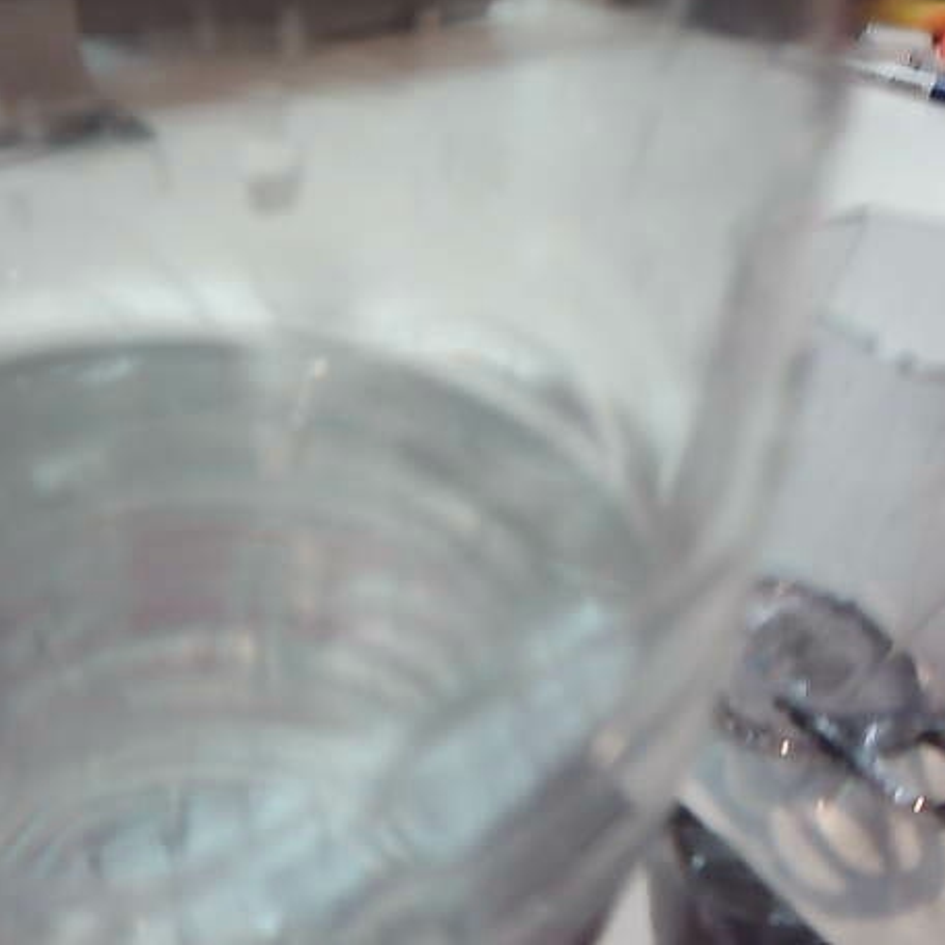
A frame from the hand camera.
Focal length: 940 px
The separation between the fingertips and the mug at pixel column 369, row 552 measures 6.8 inches.
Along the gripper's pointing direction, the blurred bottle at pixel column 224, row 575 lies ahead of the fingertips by 5.6 inches.
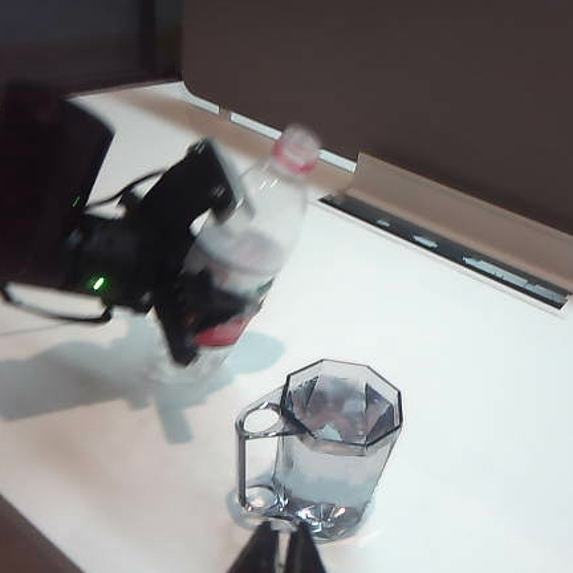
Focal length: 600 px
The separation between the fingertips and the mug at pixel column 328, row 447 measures 10.7 inches.
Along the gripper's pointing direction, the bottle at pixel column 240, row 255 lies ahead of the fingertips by 12.3 inches.
